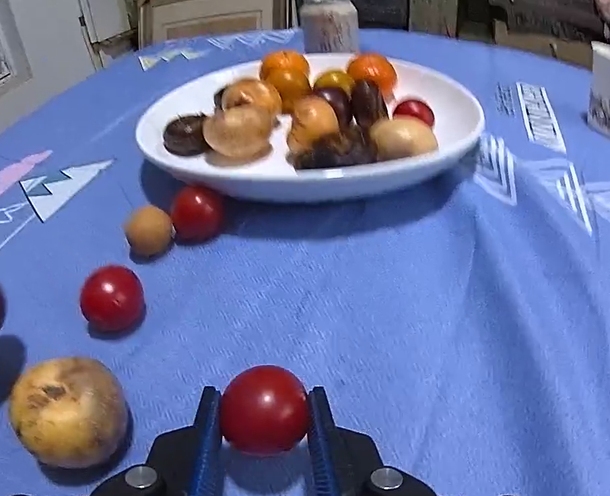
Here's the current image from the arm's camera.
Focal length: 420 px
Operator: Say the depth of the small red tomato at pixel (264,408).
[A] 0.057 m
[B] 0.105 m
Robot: B
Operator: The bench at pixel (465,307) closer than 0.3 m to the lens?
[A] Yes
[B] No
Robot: A
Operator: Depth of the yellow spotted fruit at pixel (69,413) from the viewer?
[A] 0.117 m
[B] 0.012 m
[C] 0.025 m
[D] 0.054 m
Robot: A
